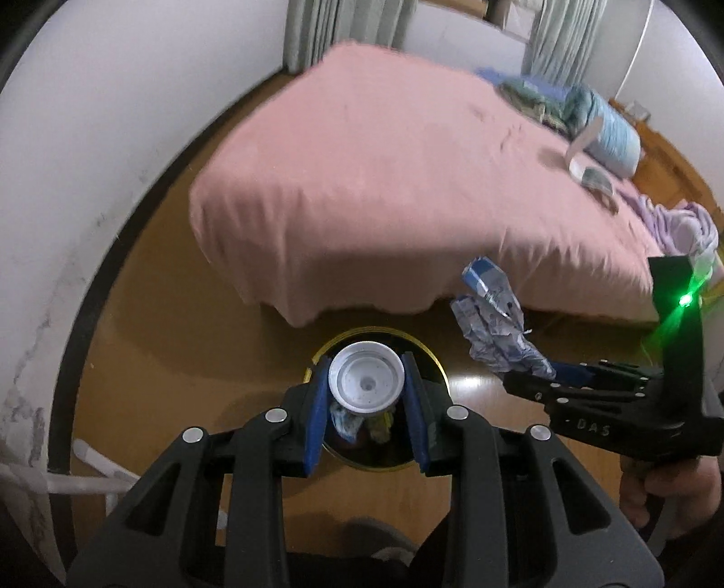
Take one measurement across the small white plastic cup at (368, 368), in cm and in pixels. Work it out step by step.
Actual span ≈ 3.0 cm
Edge pixels: (354, 413), (377, 342)
Span in the image = √((377 - 354)² + (413 - 342)²) = 75 px
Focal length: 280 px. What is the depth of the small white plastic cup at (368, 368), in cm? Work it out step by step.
Depth = focal length × actual span / span in the image = 280 × 3.0 / 75 = 11.2 cm
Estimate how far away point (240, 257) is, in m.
0.422
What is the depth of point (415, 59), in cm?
125.2
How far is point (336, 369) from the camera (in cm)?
10.9
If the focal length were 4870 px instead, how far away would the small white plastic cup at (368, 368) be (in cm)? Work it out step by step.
Depth = focal length × actual span / span in the image = 4870 × 3.0 / 75 = 194.8 cm
